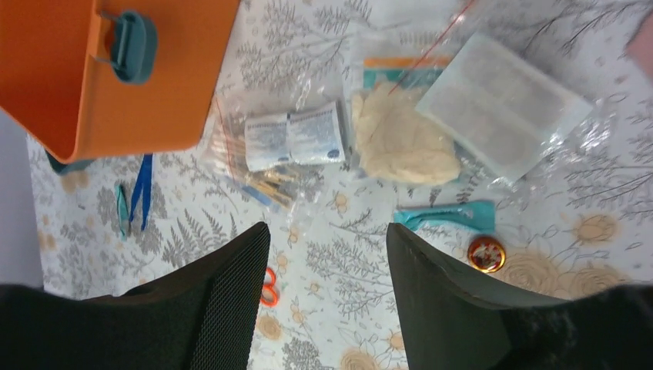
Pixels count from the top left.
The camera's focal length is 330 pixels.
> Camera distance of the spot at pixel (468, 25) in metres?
0.230 metres
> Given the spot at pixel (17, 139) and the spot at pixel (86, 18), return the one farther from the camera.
The spot at pixel (17, 139)
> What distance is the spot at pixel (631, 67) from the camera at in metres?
0.194 metres
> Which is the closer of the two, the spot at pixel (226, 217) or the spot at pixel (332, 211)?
The spot at pixel (332, 211)
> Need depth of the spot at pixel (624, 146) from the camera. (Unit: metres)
0.202 metres
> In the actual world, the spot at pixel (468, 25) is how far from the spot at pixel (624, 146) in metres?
0.124 metres
